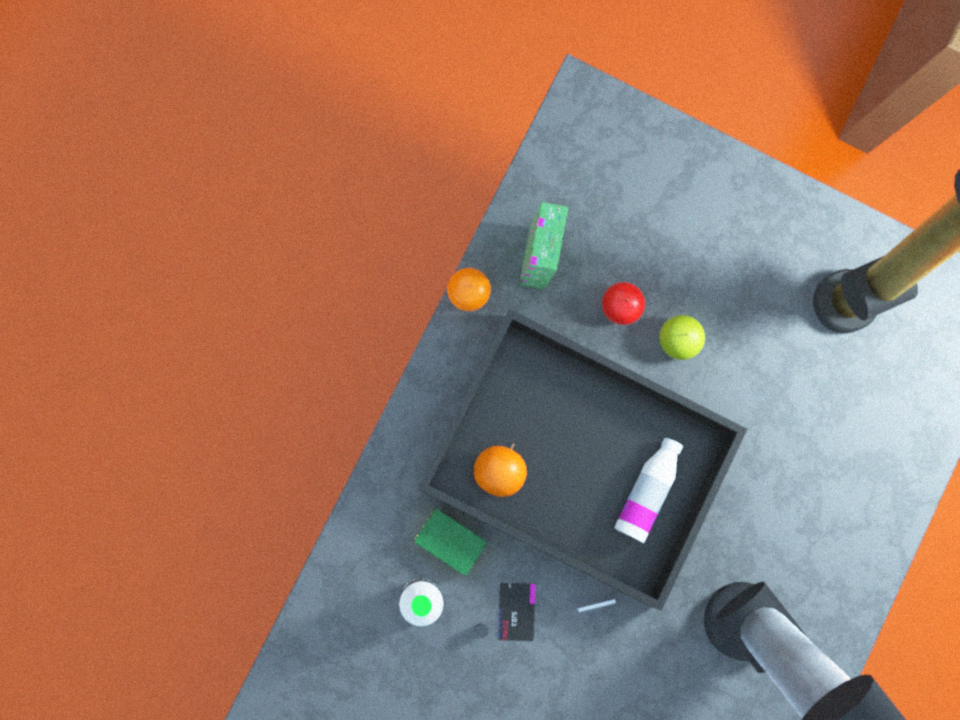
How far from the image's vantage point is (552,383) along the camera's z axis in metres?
2.099

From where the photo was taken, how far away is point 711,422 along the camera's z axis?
206.1cm

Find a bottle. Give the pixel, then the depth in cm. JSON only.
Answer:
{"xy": [649, 492], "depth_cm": 203.9}

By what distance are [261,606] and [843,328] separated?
50.64 inches

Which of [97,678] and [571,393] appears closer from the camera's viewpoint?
[571,393]

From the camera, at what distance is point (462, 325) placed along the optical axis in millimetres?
2104

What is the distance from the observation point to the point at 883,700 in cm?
128.2

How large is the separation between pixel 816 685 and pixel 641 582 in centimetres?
63.9

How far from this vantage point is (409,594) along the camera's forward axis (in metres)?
1.950

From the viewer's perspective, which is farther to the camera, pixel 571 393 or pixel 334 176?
pixel 334 176

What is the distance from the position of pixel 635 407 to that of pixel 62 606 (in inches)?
50.60

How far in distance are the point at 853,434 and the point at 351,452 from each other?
105.6 cm

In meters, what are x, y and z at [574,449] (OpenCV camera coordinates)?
(0.145, 0.137, 2.090)

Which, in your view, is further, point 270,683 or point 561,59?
point 561,59

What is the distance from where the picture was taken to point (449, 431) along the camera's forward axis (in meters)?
2.010

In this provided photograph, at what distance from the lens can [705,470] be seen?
2097 mm

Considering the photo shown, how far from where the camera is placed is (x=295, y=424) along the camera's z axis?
9.028 ft

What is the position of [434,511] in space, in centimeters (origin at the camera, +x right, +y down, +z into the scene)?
(-6.8, 22.7, 204.2)
